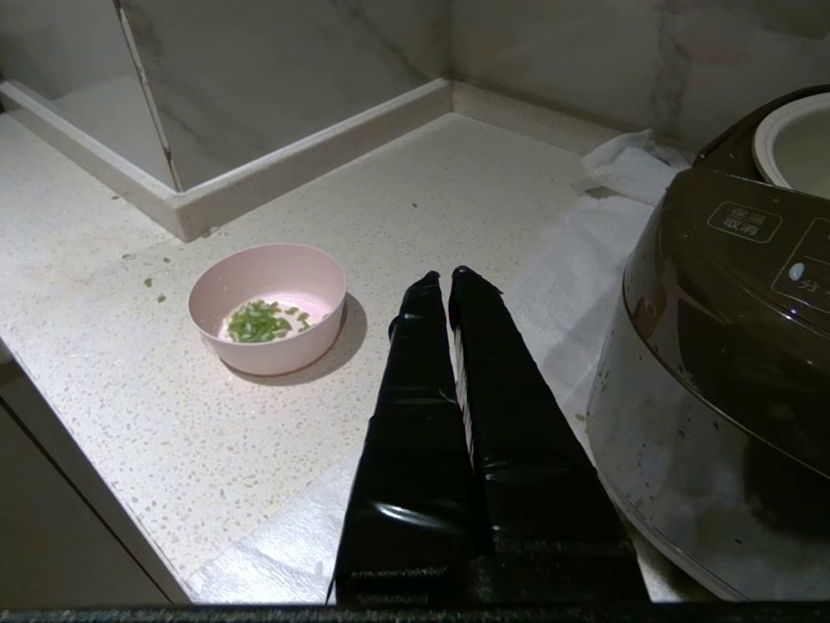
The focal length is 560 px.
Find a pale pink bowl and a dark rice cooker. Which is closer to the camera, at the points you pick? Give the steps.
Pale pink bowl: at (270, 345), depth ≈ 37.8 cm
Dark rice cooker: at (761, 364), depth ≈ 17.6 cm
Compare the depths: 17.6 < 37.8
Closer: dark rice cooker
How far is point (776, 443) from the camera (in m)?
0.180
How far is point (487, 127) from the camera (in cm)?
71.8
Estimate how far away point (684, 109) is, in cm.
57.1
